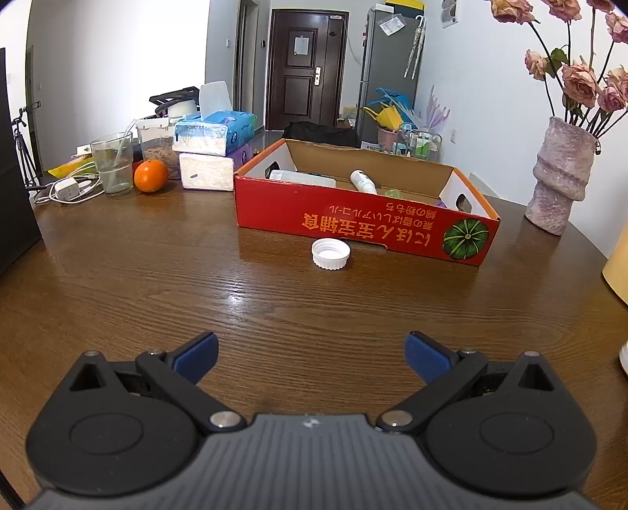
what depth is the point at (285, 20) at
3.36 m
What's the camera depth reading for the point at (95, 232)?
0.34 m
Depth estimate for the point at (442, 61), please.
1.73 m
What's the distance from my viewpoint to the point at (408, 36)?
2.13 m
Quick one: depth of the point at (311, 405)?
0.18 m
